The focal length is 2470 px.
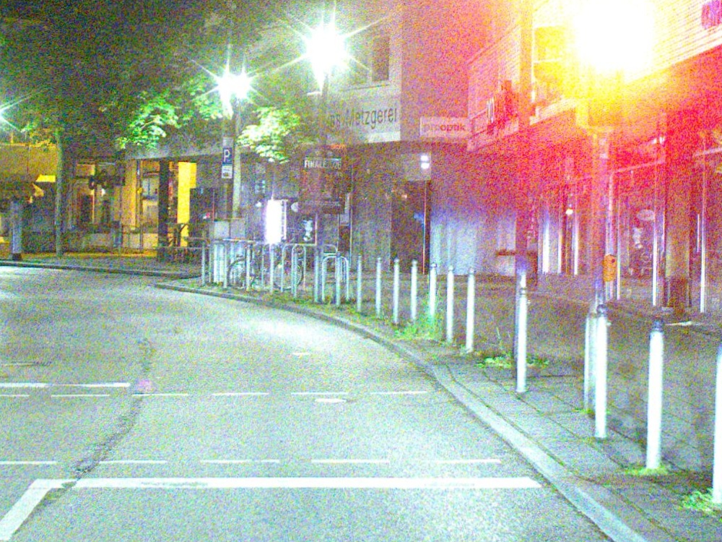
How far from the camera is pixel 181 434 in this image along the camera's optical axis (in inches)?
704

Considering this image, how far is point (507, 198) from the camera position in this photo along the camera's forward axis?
61.7m

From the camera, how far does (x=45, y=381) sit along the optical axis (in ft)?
76.8

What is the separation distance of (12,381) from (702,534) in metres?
12.6

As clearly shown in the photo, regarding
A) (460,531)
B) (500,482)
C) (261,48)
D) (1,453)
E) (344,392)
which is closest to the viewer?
(460,531)

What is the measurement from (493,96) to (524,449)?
36206 mm

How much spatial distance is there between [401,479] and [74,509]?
2381 mm

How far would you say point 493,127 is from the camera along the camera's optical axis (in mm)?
52245

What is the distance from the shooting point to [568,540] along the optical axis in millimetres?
12095

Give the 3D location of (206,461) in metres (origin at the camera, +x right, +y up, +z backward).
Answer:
(-0.99, -1.21, -15.85)

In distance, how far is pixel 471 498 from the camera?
546 inches

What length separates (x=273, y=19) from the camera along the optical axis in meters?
59.0

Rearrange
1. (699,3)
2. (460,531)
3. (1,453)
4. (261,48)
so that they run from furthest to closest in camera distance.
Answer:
(261,48) → (699,3) → (1,453) → (460,531)

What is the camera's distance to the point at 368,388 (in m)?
22.6

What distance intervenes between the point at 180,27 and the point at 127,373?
35.1 metres

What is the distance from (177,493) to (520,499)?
195 cm

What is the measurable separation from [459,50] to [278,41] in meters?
9.50

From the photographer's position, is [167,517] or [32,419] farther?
[32,419]

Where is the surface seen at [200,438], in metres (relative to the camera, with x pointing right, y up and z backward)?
(-1.15, -1.19, -17.71)

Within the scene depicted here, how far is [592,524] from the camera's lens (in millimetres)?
12718

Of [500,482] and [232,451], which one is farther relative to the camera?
[232,451]

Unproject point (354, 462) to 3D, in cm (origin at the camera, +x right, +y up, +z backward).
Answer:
(-4, -122, -1587)

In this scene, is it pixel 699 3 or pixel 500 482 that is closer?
pixel 500 482
